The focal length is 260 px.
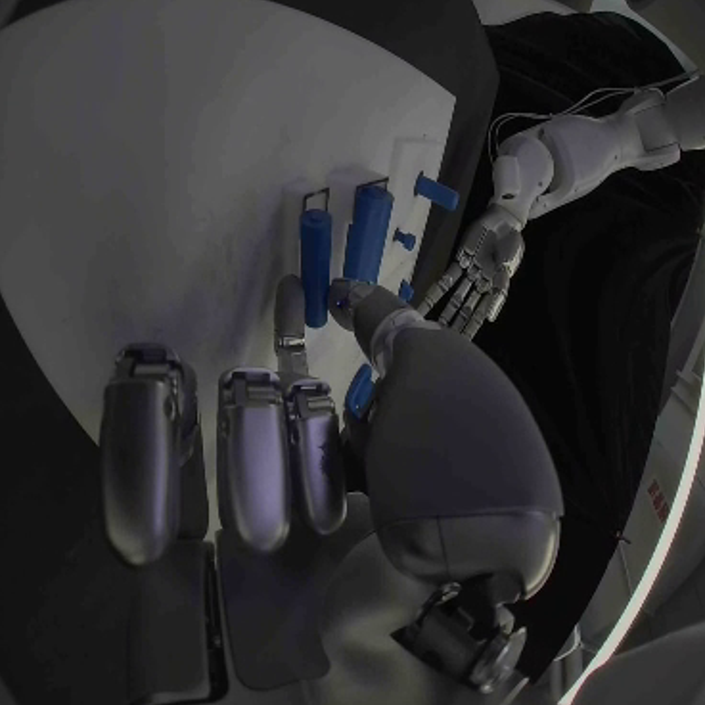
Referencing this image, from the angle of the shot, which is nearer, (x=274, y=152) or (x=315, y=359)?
(x=274, y=152)

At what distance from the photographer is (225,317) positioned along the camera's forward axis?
113mm

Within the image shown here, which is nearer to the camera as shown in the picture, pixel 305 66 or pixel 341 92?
pixel 305 66

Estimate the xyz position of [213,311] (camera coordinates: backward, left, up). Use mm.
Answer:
(-106, 62, 15)

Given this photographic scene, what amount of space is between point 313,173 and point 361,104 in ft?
0.16

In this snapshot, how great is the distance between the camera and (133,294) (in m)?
0.07

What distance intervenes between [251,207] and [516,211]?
37.8 centimetres

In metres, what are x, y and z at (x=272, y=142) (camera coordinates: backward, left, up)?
(-0.093, 0.033, 0.071)

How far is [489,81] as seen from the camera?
0.36m

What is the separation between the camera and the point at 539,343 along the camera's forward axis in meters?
0.71

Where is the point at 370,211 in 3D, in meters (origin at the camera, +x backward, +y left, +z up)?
(-0.139, -0.011, 0.064)

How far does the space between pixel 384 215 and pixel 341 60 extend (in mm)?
74

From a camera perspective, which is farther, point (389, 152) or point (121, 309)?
point (389, 152)

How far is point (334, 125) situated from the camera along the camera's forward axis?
0.386ft

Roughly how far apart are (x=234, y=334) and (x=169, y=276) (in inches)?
1.87

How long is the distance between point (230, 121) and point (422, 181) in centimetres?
20.0

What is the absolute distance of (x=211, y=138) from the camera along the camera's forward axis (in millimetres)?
71

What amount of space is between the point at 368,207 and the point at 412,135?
0.380 feet

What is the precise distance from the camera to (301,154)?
0.359ft

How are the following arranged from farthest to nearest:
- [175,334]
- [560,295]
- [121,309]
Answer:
[560,295] → [175,334] → [121,309]

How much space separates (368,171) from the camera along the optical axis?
0.15 m

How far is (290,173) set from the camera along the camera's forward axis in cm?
10.9

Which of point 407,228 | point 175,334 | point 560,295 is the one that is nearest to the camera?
point 175,334
